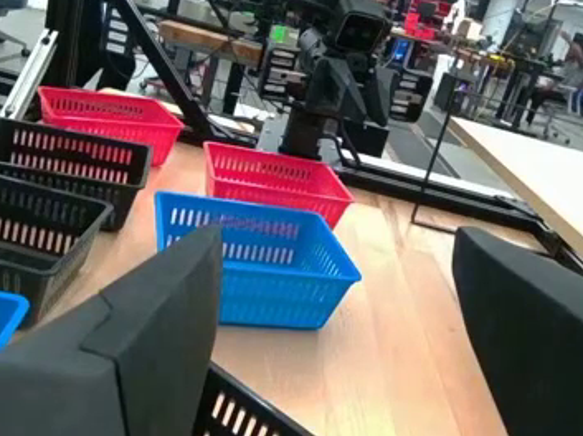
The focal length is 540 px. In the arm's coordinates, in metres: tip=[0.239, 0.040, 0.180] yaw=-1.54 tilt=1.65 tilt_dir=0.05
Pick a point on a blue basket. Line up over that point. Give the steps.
Blue basket: at (291, 274)
Spot straight below the gripper: below the image
Offset right in the image ≈ 0.023 m
Offset up in the image ≈ 0.257 m
Image right, in the arm's axes = (cos(yaw), sin(yaw)) = (cos(-1.54), sin(-1.54)) = (0.031, -1.000)
Image up, in the arm's axes = (-sin(yaw), cos(yaw)) = (1.000, 0.031)
Move = offset right × image right + offset up × image up = 0.023 × (0.031, -1.000) + 0.257 × (1.000, 0.031) = (0.258, -0.015) m
Target = tip + move = (0.239, 0.040) + (0.258, -0.015) = (0.497, 0.025) m
Length of the move = √(0.258² + (-0.015)²) = 0.258 m
Lined up before the move (within 0.02 m)? 0.258 ≥ 0.02, so no
